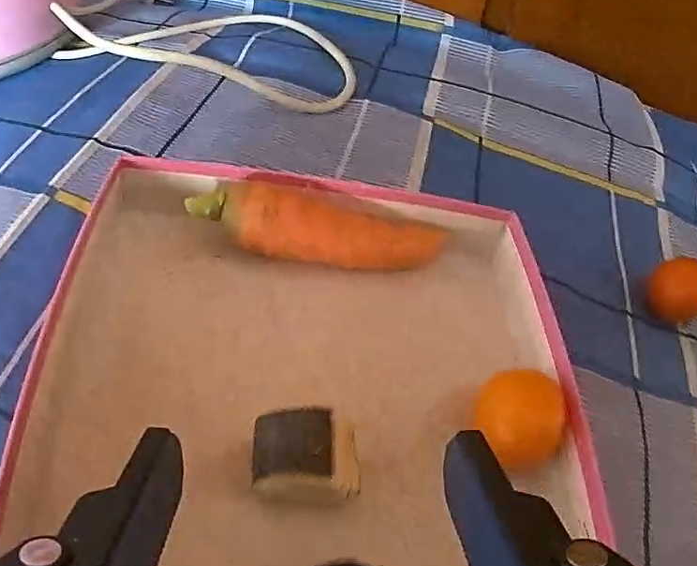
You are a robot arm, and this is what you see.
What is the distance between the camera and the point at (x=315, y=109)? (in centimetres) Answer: 34.0
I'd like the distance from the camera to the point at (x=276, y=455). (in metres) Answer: 0.163
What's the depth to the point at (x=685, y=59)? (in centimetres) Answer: 42.3
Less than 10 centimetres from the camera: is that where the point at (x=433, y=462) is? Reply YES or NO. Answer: NO
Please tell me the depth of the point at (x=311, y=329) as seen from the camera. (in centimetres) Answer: 23.2
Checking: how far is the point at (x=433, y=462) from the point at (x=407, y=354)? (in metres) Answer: 0.048
